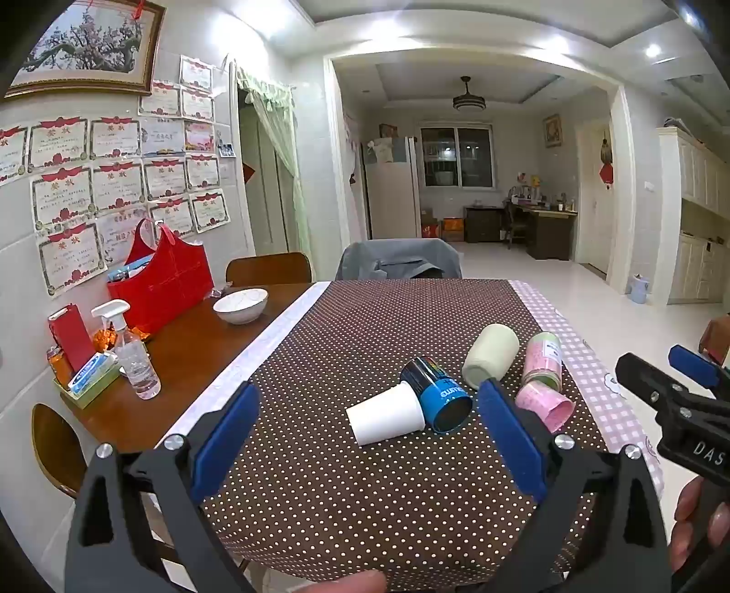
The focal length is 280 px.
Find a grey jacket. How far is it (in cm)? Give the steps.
Position in the image: (397, 260)
Endpoints: (340, 261), (459, 257)
Apparent span = √((459 - 340)² + (261 - 257)²) = 119 px
Real span ≈ 50.6 cm
Distance = focal length × real span / apparent span = 280 × 50.6 / 119 = 119.1 cm
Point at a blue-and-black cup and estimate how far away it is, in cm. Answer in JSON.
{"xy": [440, 395], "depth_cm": 33.9}
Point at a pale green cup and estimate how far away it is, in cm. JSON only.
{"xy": [491, 356], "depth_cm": 39.7}
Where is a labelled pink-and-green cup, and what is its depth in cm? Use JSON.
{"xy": [543, 361], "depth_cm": 35.8}
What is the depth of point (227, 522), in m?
0.226
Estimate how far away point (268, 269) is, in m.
1.168
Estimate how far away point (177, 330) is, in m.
0.738
